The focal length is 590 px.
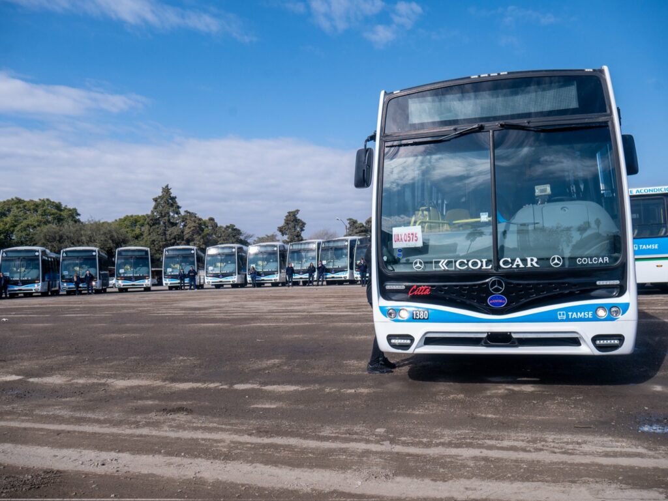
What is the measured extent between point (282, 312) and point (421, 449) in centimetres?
1280

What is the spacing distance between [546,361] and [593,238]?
2704 mm

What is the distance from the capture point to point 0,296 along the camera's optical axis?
123ft

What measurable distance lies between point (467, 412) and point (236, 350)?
17.3ft

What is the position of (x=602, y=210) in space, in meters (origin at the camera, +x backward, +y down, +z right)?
(-6.22, -0.42, 2.85)

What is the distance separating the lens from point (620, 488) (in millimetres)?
3793

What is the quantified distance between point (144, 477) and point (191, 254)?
42680mm

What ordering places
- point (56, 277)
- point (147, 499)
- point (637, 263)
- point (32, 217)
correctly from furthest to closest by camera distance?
point (32, 217) > point (56, 277) > point (637, 263) > point (147, 499)

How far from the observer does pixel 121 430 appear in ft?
18.1

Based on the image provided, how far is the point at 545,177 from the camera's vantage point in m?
6.42

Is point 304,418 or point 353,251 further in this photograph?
point 353,251

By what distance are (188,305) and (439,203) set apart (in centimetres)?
1721

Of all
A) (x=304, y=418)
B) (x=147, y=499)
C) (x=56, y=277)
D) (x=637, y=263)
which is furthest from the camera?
(x=56, y=277)

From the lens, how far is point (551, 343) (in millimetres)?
6113

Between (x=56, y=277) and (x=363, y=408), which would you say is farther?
(x=56, y=277)

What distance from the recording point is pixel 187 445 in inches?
197

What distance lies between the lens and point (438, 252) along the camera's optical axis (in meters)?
6.52

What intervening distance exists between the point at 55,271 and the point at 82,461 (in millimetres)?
42008

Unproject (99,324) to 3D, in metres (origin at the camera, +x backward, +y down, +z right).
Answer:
(-15.23, 1.93, -6.09)

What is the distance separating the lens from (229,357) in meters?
9.45

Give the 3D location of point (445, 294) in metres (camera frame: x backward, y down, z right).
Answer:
(-6.40, 0.48, 1.21)

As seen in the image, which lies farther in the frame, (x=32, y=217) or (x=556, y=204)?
(x=32, y=217)

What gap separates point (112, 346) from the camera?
36.1ft
